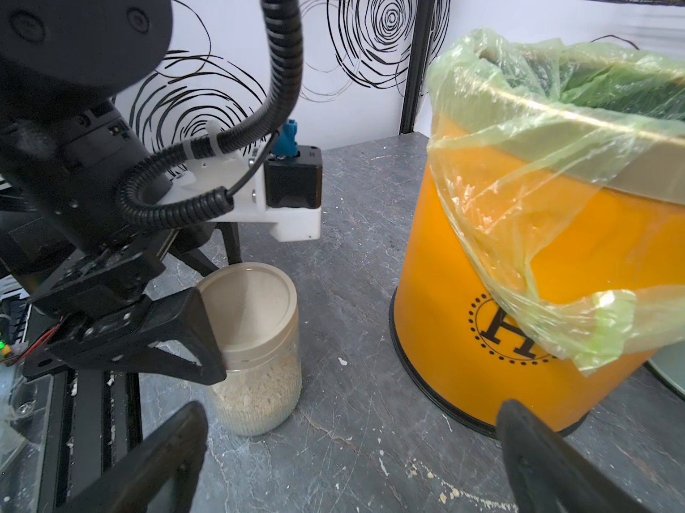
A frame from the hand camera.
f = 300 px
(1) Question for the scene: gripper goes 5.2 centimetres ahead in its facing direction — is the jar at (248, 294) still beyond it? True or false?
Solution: True
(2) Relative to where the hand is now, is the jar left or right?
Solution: Left
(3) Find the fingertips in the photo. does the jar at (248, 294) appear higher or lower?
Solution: Higher
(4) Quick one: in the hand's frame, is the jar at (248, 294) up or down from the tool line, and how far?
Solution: Down: 3.8 centimetres
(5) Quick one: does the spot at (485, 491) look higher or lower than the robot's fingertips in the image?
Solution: Lower
